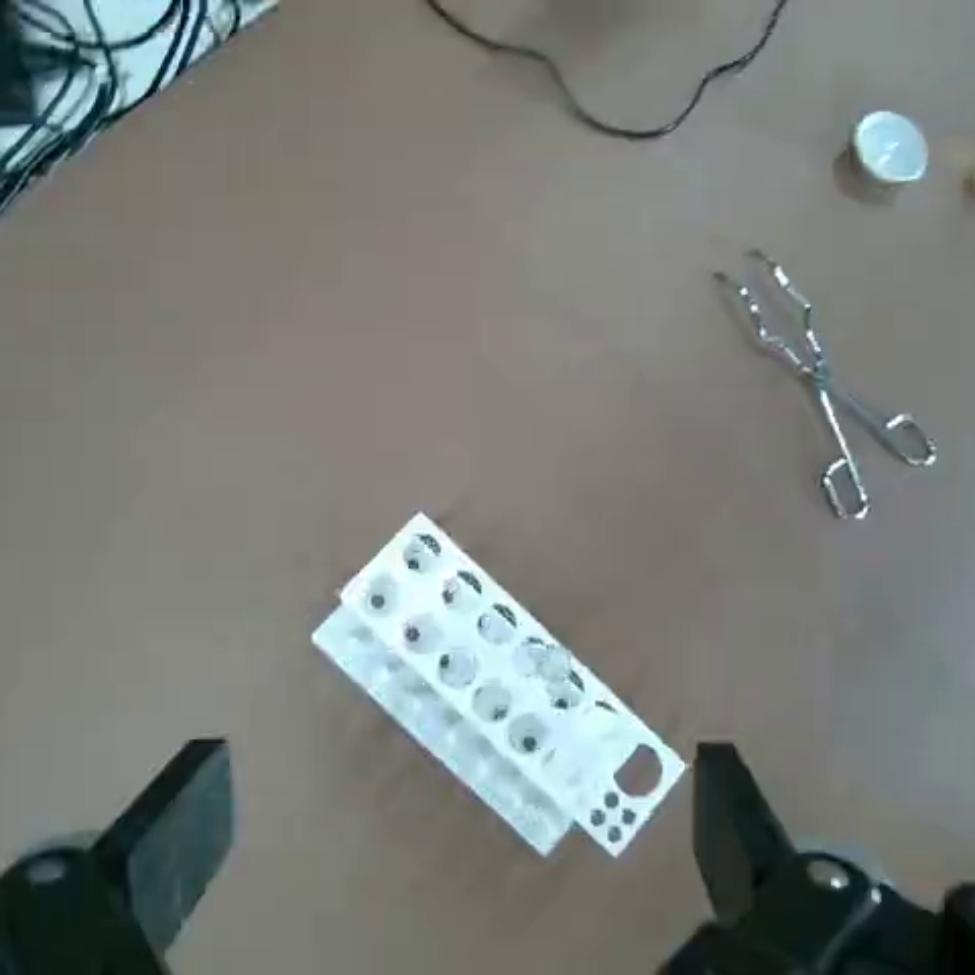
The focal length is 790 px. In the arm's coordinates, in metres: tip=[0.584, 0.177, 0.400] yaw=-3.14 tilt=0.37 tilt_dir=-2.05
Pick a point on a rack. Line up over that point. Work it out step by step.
Rack: pixel (496, 701)
Going straight down, the gripper lands at: (405, 686)
Gap right in the image ≈ 0.051 m
Gap up in the image ≈ -0.007 m
Image right, in the arm's axes = (cos(yaw), sin(yaw)) = (cos(-3.14), sin(-3.14)) = (-1.000, -0.002)
Image up, in the arm's axes = (-sin(yaw), cos(yaw)) = (0.002, -1.000)
Move = gap right * image right + gap up * image up = 0.051 * (-1.000, -0.002) + (-0.007) * (0.002, -1.000) = (-0.051, 0.007) m
New position = tip + move = (0.584, 0.177) + (-0.051, 0.007) = (0.533, 0.184) m
Distance to move = sqrt((-0.051)^2 + 0.007^2) = 0.051 m
Lined up before moving (within 0.02 m)? 0.051 >= 0.02, so no
